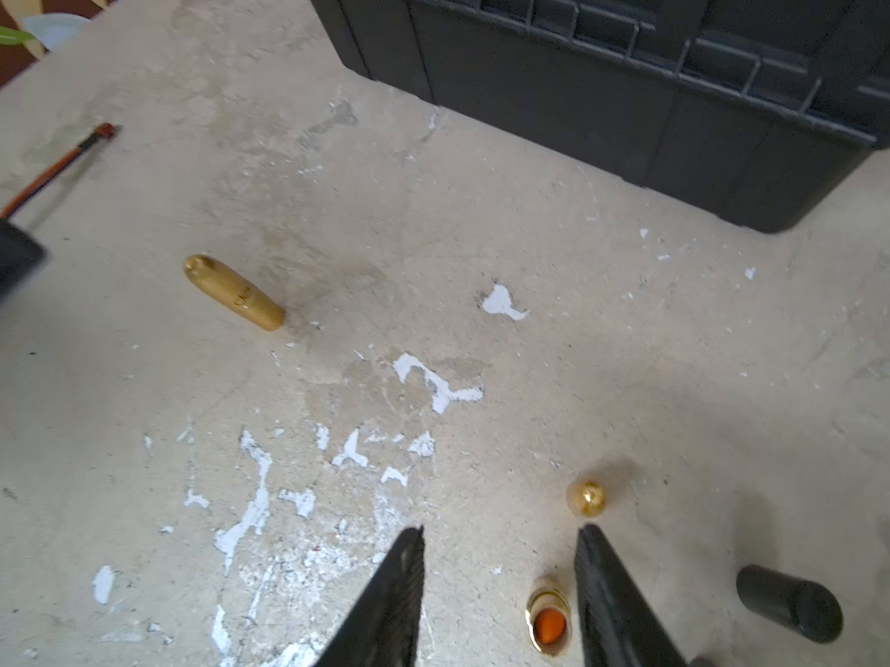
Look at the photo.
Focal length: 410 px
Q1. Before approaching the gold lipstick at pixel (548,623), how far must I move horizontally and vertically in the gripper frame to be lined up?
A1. Right: 2.0 centimetres; down: 8.5 centimetres

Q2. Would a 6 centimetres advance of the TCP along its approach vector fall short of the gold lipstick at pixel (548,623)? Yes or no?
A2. No

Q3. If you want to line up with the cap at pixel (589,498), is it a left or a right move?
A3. Right

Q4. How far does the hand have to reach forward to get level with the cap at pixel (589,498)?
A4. 7.3 centimetres

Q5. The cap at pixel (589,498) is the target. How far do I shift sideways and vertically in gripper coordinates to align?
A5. Right: 4.3 centimetres; down: 6.9 centimetres

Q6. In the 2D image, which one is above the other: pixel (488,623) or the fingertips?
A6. The fingertips

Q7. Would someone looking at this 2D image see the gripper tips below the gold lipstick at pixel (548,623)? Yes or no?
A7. No

